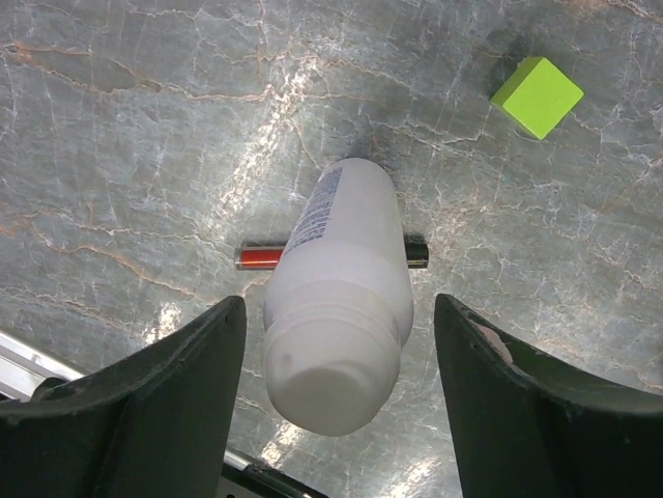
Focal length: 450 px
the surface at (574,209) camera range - 228mm
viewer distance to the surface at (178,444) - 89mm
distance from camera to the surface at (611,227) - 229mm
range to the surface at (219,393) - 117mm
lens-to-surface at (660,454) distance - 46mm
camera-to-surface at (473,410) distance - 102mm
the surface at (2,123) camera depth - 238mm
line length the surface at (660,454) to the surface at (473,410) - 58mm
